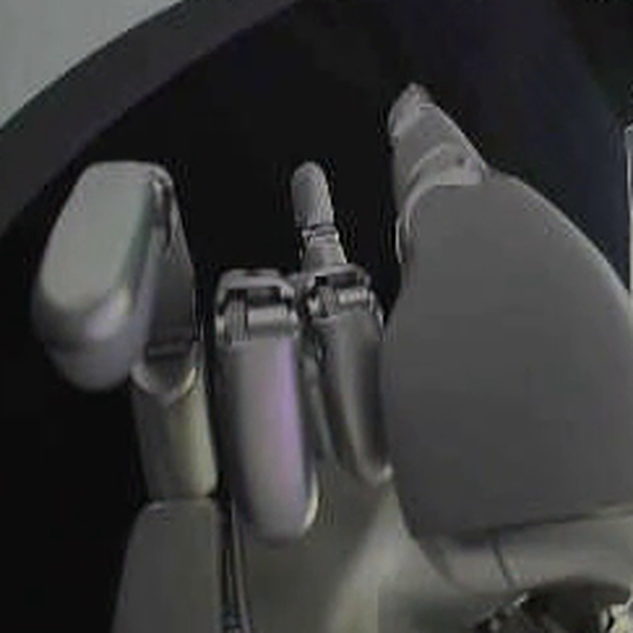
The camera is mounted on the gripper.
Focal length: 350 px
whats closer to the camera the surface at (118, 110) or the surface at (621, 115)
The surface at (118, 110).
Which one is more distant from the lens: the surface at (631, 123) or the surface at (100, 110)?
The surface at (631, 123).
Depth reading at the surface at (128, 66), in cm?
24.7 centimeters.
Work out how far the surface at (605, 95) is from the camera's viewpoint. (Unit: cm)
164.0 centimeters.
